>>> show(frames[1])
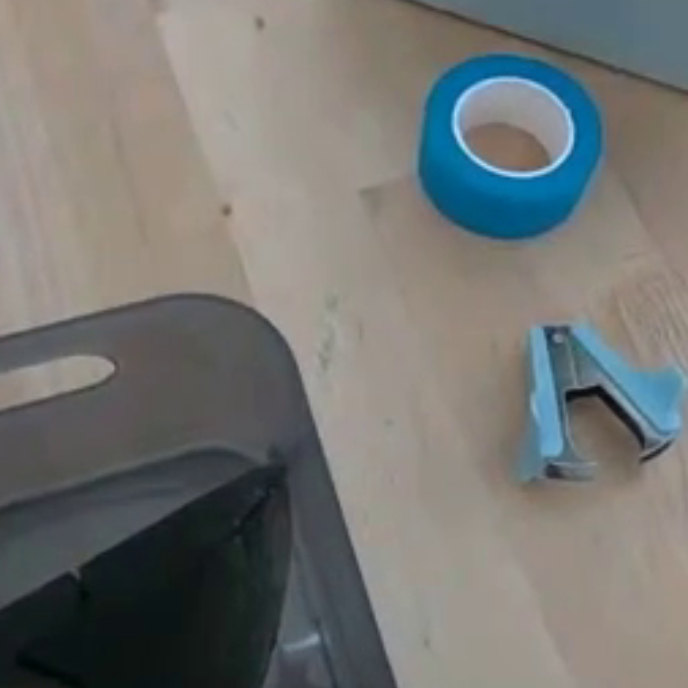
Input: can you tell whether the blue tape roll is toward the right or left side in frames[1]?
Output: right
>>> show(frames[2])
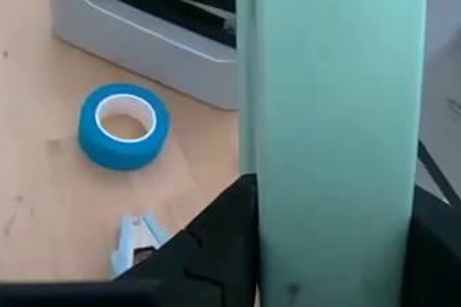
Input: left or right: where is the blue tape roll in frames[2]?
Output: left
